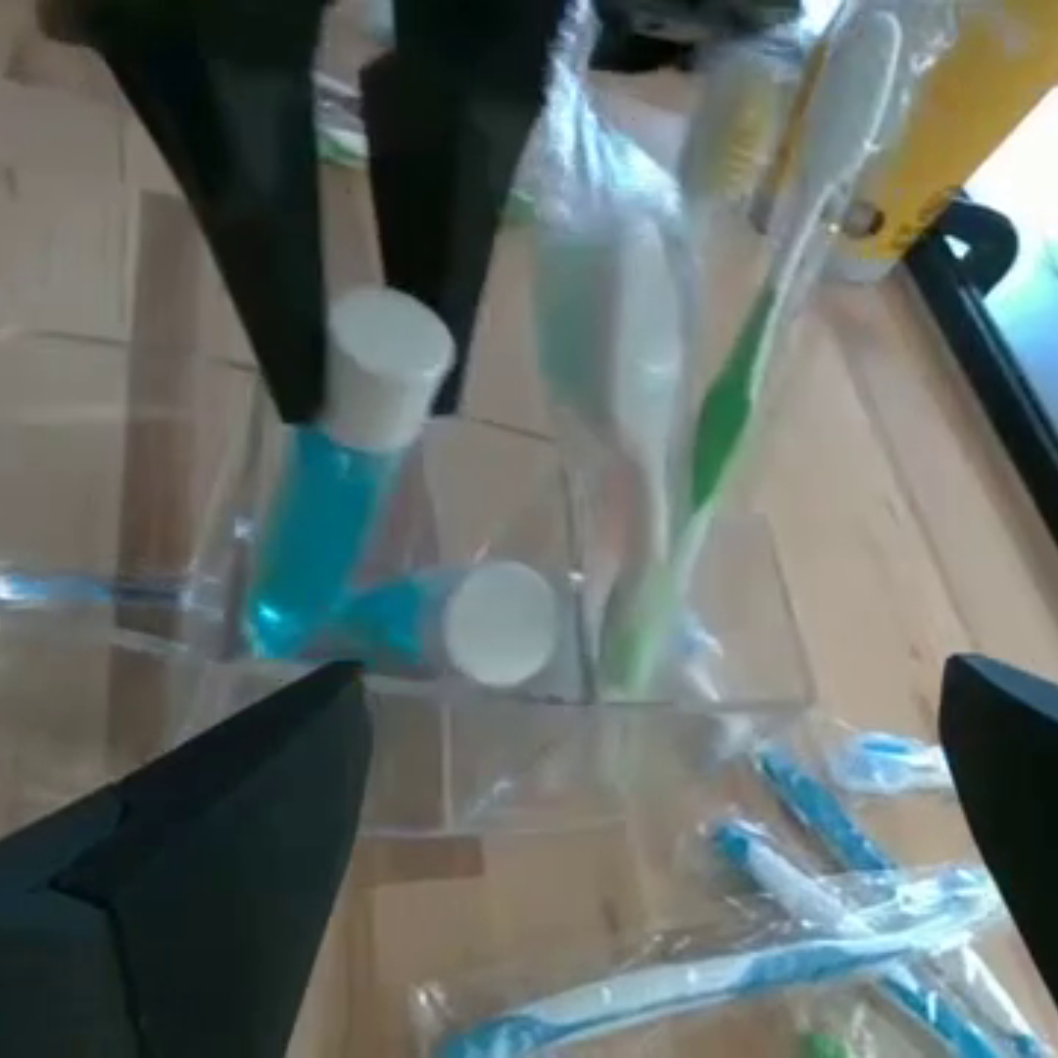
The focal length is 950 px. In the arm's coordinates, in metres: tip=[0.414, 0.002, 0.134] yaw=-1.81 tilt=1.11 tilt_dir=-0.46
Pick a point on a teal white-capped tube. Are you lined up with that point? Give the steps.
Teal white-capped tube: at (462, 618)
Going straight down, the gripper lands at: (377, 990)
Gap right in the picture ≈ -0.014 m (measured in the arm's xy plane; from this camera angle, the point appears right of the landing spot)
Gap up in the picture ≈ 0.035 m
Picture right, in the arm's axes = (cos(yaw), sin(yaw)) = (cos(-1.81), sin(-1.81)) = (-0.237, -0.972)
Picture up, in the arm's axes = (-sin(yaw), cos(yaw)) = (0.972, -0.237)
Move = gap right · picture right + gap up · picture up = -0.014 · (-0.237, -0.972) + 0.035 · (0.972, -0.237) = (0.037, 0.005) m
New position = tip + move = (0.414, 0.002) + (0.037, 0.005) = (0.451, 0.007) m
Distance to move = √(0.037² + 0.005²) = 0.037 m
Lined up (within 0.02 m)? 0.037 ≥ 0.02, so no
